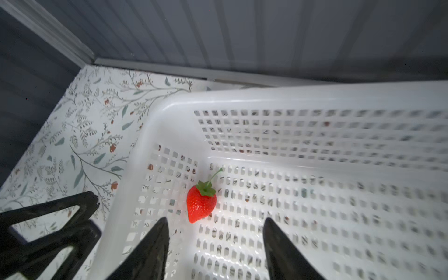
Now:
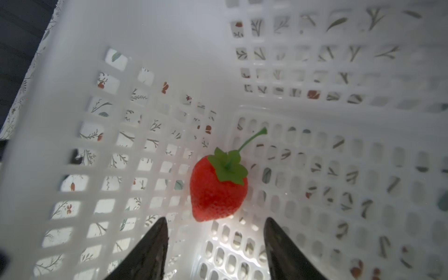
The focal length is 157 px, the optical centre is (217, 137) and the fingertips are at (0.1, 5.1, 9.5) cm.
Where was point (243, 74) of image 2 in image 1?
[209, 142]
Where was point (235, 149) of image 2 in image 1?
[209, 180]
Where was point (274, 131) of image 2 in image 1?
[228, 169]
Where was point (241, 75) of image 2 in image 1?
[208, 143]
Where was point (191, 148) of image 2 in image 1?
[185, 182]
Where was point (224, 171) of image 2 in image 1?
[203, 191]
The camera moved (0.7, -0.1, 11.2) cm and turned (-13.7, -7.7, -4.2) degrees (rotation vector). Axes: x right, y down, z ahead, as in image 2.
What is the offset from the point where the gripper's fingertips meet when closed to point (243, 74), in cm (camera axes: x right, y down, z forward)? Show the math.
Same point in image 1: (209, 142)
Lens distortion: small, but non-square pixels can throw off triangulation
Estimated depth: about 11.0 cm
Right of the camera: about 1.8 cm
Down from the camera: about -4.1 cm
Offset = (right, down, depth) - fingertips = (1.8, -4.1, 11.0) - (0.1, 5.1, 9.5) = (1.7, -9.2, 1.5) cm
If I closed now, would that point be between the fingertips? no
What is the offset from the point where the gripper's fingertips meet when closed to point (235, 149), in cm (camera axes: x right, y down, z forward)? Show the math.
Same point in image 1: (209, 180)
Lens distortion: small
Corrected for the turn = (209, 180) rotated by (13.7, 7.7, 4.2) degrees = (228, 142)
Disparity in x = 228 - 235 = -7 px, too small to triangulate
Estimated depth: about 13.3 cm
Right of the camera = (x - centre x) * depth / focal length = (235 - 217) * 13.3 / 157 = 1.5 cm
Down from the camera = (y - centre y) * depth / focal length = (149 - 137) * 13.3 / 157 = 1.0 cm
Offset = (right, down, depth) - fingertips = (1.5, 1.0, 13.3) - (0.1, 5.1, 9.5) = (1.4, -4.1, 3.8) cm
If I closed now, would that point be between the fingertips? no
